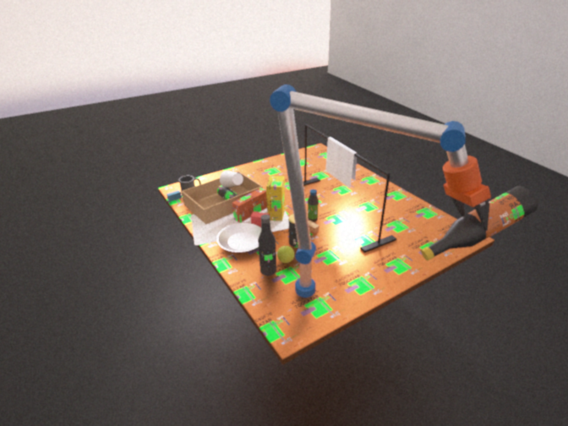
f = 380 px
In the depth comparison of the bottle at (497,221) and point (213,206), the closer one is the bottle at (497,221).
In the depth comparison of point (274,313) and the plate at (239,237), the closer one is point (274,313).
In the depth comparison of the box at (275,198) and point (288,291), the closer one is point (288,291).
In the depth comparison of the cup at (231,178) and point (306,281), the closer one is point (306,281).
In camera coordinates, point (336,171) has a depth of 1.59 m.
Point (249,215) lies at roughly 1.65 m from the camera.
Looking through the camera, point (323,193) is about 1.82 m away.
